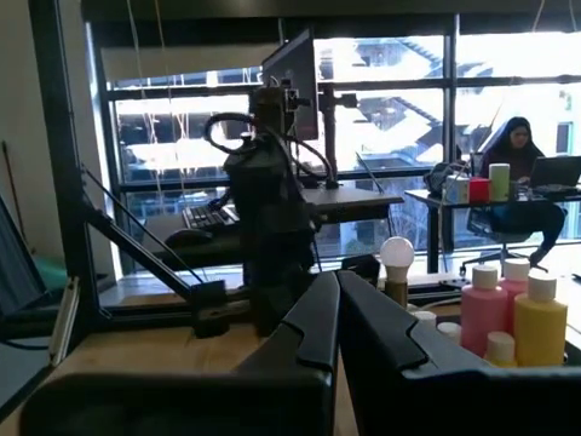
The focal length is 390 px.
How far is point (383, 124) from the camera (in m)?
3.580
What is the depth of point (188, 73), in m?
3.399
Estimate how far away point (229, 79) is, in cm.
342.1
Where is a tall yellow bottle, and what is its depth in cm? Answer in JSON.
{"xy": [541, 313], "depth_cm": 40.0}
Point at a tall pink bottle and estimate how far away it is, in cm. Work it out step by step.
Location: (484, 297)
Edge pixels: (484, 265), (484, 354)
Size in the image = 354 − 265 = 89 px
Physical size ≈ 9.9 cm
Distance from the camera = focal length × physical size ÷ size in the image = 390 × 9.9 ÷ 89 = 43.4 cm
